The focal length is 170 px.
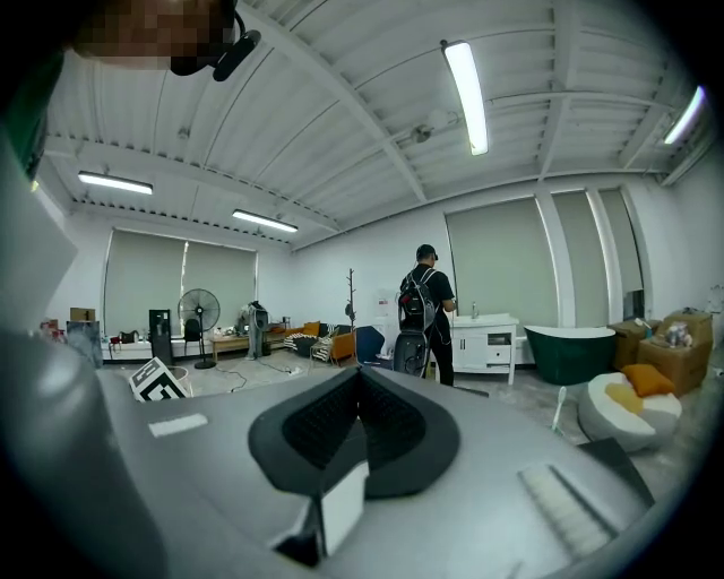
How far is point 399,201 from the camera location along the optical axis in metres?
2.775

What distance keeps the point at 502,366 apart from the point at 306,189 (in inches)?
137.51

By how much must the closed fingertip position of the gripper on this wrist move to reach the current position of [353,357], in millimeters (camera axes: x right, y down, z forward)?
(-76, 1314, 2965)

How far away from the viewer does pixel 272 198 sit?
233.9 centimetres

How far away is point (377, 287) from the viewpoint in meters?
3.169

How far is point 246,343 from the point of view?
10.166 feet

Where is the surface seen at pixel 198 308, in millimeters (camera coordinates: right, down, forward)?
(-2761, 399, 2325)

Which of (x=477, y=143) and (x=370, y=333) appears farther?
(x=370, y=333)

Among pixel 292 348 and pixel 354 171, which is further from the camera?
pixel 292 348

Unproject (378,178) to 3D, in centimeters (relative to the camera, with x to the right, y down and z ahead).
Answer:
(29.4, -154.2, 222.5)

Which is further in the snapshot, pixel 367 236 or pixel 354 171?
pixel 367 236

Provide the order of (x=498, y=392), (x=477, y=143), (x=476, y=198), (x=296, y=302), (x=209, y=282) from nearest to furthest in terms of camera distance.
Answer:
(x=477, y=143) < (x=498, y=392) < (x=476, y=198) < (x=209, y=282) < (x=296, y=302)

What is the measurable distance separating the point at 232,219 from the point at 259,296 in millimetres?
1889

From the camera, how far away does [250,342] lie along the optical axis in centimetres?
300.1

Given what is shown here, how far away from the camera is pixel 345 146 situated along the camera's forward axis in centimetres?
163.6

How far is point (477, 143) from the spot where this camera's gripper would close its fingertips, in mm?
2100

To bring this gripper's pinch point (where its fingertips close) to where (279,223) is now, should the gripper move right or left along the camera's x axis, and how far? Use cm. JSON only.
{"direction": "left", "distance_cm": 131.1}

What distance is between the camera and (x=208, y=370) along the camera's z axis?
2.108 metres

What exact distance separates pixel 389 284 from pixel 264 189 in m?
2.569

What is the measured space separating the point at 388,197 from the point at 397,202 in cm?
20.1

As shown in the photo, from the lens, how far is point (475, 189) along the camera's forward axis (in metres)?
2.077

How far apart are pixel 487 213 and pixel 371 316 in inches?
104.72

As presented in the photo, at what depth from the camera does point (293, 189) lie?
2.309 metres

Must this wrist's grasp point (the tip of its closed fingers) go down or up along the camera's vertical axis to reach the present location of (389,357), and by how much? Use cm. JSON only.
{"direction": "down", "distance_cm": 78.7}

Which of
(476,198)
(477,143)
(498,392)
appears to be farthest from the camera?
(476,198)

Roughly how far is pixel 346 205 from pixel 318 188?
26.03 inches

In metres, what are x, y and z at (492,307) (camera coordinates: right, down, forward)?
(1.971, 0.320, 2.124)
